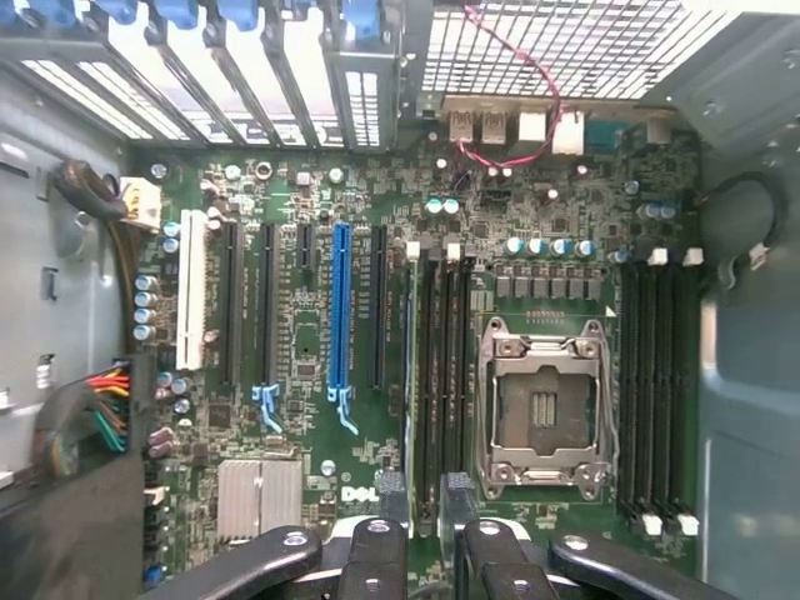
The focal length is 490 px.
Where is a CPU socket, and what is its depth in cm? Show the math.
Pixel: (545, 430)
Edge pixels: (544, 485), (546, 336)
Apparent span = √((546 - 544)² + (485 - 336)²) = 149 px
Actual span ≈ 8.5 cm
Depth = focal length · actual span / apparent span = 490 · 8.5 / 149 = 28.0 cm
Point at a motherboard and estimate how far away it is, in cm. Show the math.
Pixel: (359, 319)
Edge pixels: (159, 362), (690, 357)
Apparent span = √((690 - 159)² + (362 - 357)²) = 531 px
Actual span ≈ 30.6 cm
Depth = focal length · actual span / apparent span = 490 · 30.6 / 531 = 28.2 cm
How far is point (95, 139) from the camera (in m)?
0.25
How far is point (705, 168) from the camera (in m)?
0.29
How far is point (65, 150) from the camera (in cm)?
22.6
